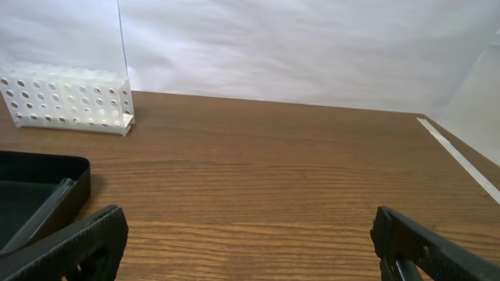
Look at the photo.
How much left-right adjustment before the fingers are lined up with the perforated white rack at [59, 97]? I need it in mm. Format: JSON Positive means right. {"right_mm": -310}
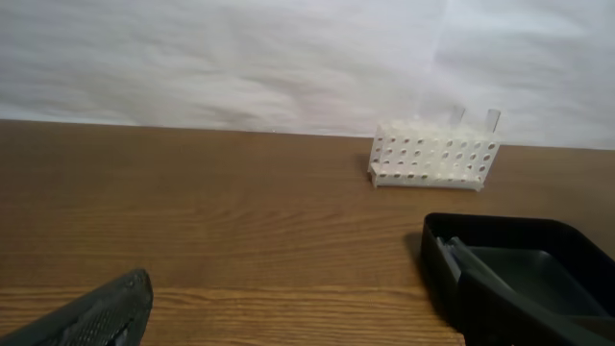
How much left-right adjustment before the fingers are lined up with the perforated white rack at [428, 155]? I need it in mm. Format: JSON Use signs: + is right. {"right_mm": 168}
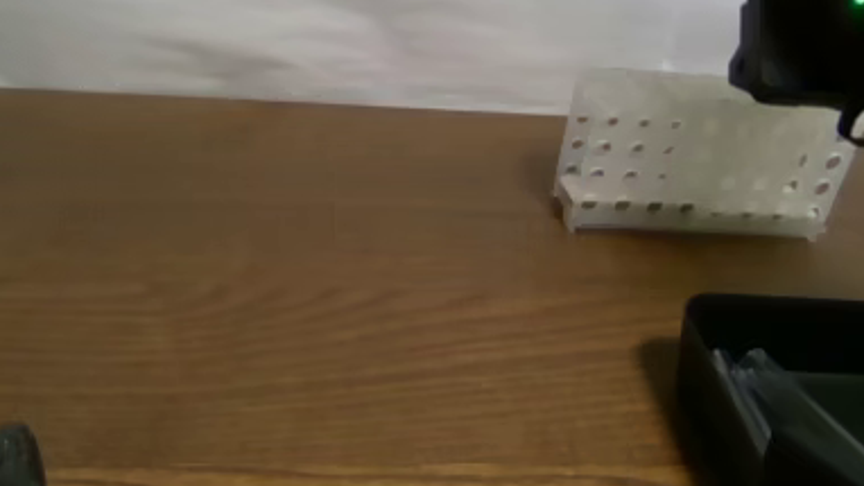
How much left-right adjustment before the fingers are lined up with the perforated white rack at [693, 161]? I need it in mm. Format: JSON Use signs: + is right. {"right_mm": 169}
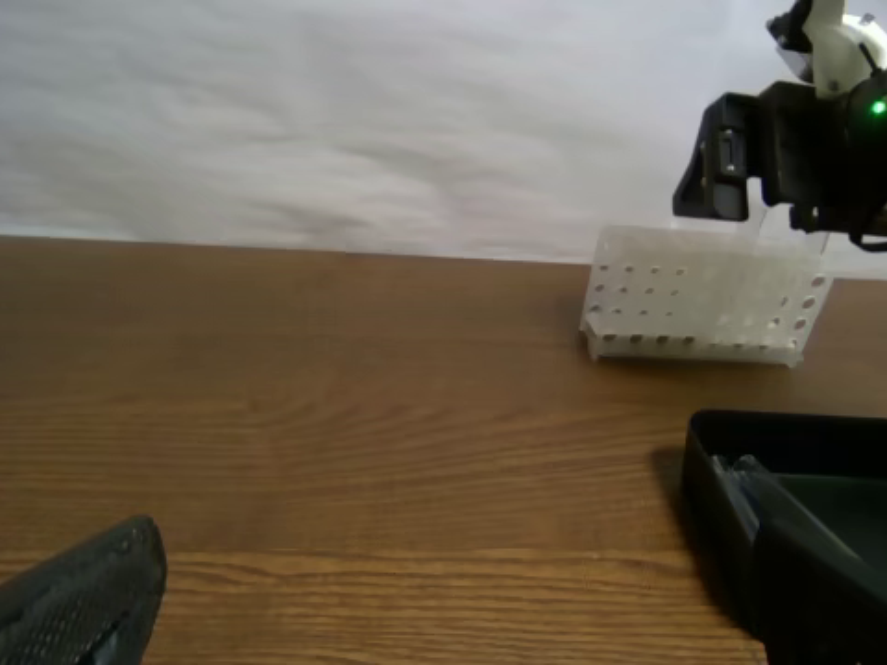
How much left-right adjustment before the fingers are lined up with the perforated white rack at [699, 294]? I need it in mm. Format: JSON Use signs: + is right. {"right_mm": 170}
